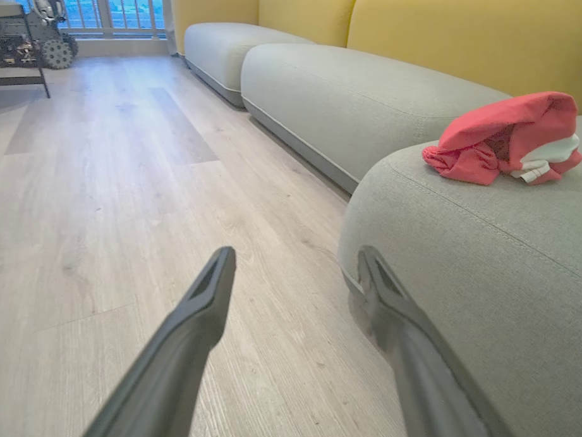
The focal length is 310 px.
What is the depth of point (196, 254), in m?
0.77
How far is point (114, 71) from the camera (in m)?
2.33
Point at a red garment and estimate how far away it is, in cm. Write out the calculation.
Pixel: (502, 130)
Endpoints: (487, 105), (518, 170)
Span in the image = sqrt((518 - 487)^2 + (170 - 105)^2) = 72 px
True span ≈ 9.4 cm
Depth = focal length * true span / span in the image = 310 * 9.4 / 72 = 40.5 cm
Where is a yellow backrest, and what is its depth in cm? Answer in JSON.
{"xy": [524, 46], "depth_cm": 95.8}
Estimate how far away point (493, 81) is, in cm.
106.3
